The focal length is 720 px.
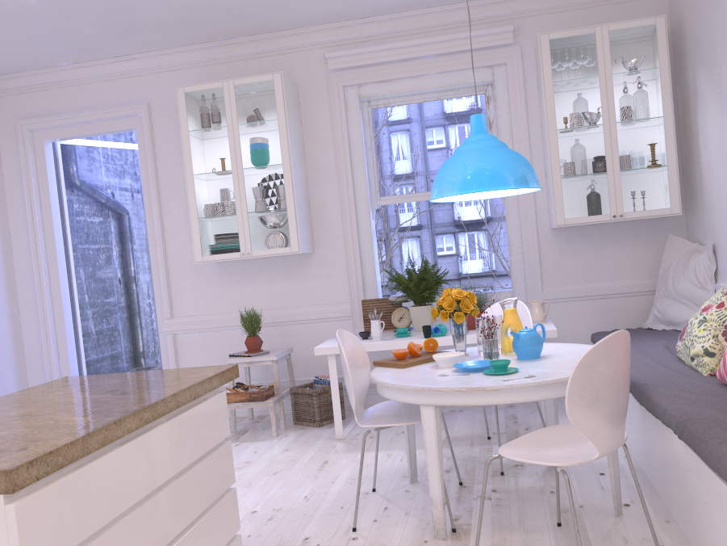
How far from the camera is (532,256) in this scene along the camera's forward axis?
17.3 feet

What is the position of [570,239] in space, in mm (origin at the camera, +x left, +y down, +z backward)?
(-1519, -245, -5223)

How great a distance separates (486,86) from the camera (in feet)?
17.8

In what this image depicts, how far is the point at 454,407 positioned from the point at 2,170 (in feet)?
13.8

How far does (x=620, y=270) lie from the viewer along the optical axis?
517 cm

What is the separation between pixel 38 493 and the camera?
1373 mm

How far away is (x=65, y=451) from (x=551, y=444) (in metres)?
1.69

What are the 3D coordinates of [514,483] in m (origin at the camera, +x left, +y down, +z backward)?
(-0.73, 1.02, -3.45)

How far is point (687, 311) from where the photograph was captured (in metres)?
4.59

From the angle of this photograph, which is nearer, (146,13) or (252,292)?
(146,13)

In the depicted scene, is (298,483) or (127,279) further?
(127,279)

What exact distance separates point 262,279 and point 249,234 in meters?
0.53

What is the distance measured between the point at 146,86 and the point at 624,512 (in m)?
4.71

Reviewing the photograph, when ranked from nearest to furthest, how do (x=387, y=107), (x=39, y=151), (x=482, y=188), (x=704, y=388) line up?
(x=704, y=388) → (x=482, y=188) → (x=387, y=107) → (x=39, y=151)

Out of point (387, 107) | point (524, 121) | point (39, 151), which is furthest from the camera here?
point (39, 151)

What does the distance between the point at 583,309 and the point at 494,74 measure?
186 centimetres

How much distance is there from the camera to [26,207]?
5962mm

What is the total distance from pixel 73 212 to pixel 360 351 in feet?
12.8

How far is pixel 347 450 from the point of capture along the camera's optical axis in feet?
14.3

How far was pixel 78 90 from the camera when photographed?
589 centimetres

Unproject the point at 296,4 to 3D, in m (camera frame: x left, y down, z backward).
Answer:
(0.46, -1.84, -4.95)

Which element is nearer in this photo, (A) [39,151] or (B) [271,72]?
(B) [271,72]

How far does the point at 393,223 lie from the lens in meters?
8.82
